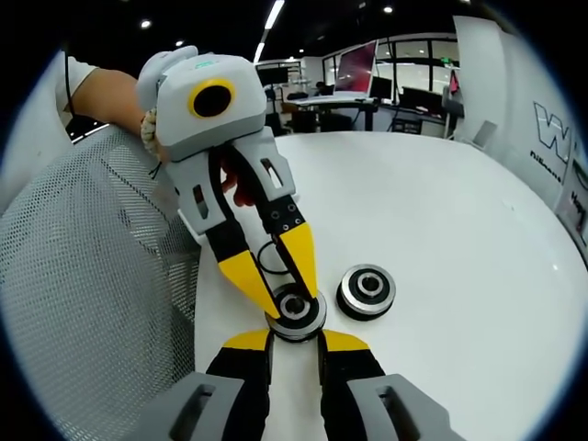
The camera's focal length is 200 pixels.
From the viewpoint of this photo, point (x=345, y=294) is 13 centimetres away.
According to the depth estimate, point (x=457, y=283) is 14 centimetres from the camera.
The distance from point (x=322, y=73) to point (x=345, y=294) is 505 centimetres.
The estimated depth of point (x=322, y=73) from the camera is 341 centimetres.
